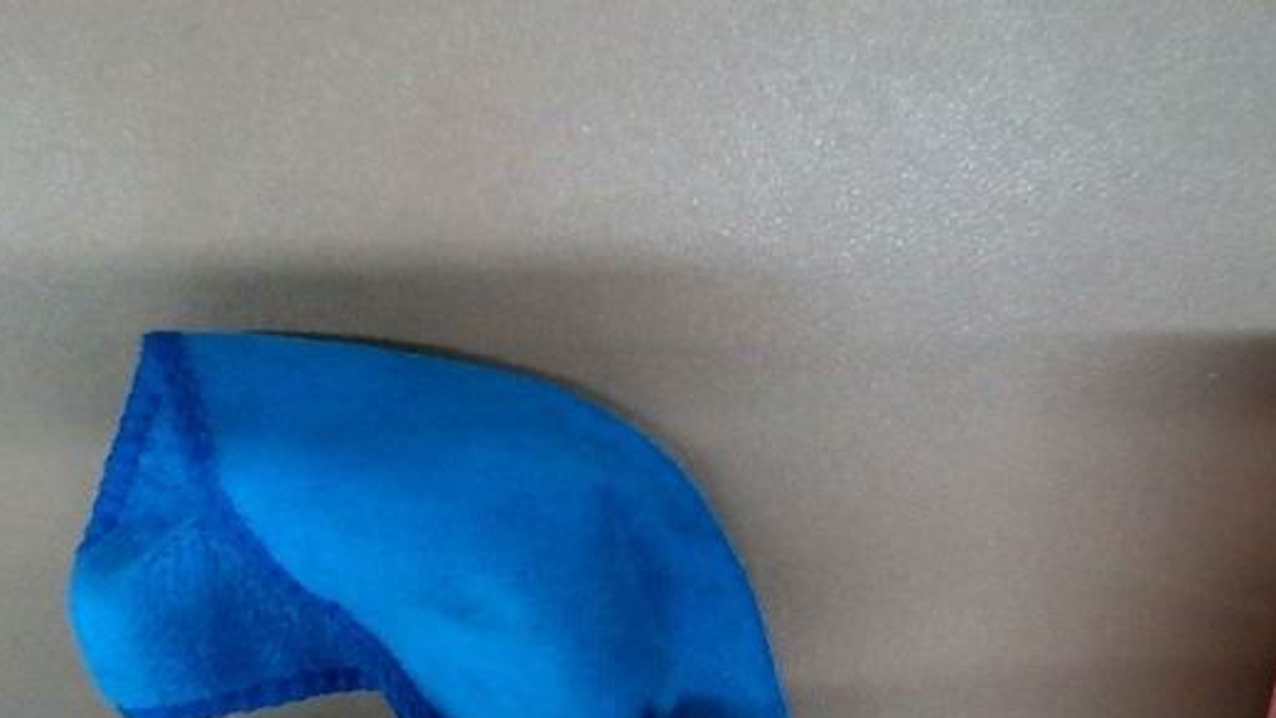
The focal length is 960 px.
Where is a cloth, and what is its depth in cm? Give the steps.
Position in the image: (443, 537)
Endpoints: (80, 643), (752, 592)
Size in the image = √((752 − 80)² + (643 − 592)²) = 674 px
Real size ≈ 11.0 cm
Depth = focal length × real size ÷ size in the image = 960 × 11.0 ÷ 674 = 15.7 cm
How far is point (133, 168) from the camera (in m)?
0.155
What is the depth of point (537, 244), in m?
0.158
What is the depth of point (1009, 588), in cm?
17.2
